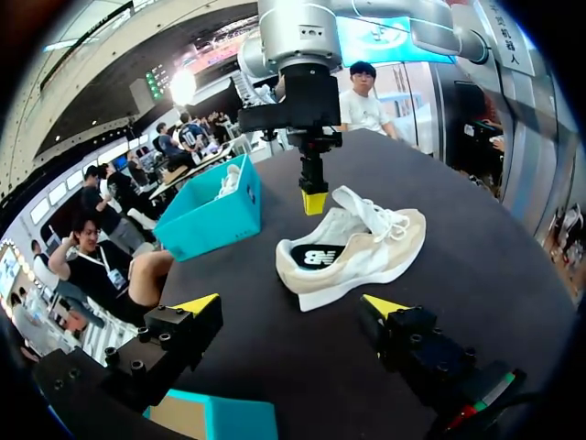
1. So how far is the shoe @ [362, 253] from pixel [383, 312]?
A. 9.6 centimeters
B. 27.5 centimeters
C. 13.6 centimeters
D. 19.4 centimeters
D. 19.4 centimeters
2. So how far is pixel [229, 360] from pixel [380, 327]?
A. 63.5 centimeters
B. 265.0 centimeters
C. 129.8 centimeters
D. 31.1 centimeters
D. 31.1 centimeters
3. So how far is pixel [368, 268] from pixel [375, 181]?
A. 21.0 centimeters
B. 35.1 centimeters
B. 35.1 centimeters
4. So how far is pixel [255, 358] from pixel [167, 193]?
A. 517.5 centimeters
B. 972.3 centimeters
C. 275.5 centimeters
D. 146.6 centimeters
C. 275.5 centimeters
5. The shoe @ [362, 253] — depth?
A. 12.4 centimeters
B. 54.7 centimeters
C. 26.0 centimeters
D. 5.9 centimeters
C. 26.0 centimeters
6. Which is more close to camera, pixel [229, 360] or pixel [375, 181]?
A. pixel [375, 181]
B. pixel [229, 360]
B. pixel [229, 360]
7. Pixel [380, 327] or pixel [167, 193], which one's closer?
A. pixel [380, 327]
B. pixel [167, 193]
A. pixel [380, 327]
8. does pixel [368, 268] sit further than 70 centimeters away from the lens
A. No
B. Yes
A. No
